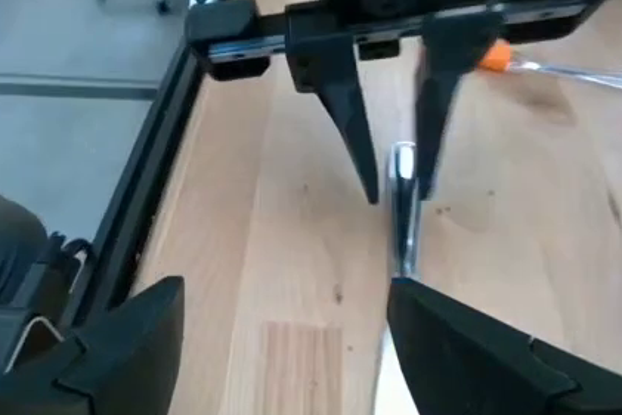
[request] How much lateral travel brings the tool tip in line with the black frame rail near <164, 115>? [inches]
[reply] 2.5 inches left
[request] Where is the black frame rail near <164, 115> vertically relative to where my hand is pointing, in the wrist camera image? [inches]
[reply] 0.3 inches up
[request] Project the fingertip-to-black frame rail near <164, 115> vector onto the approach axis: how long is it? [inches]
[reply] Approximately 8.5 inches
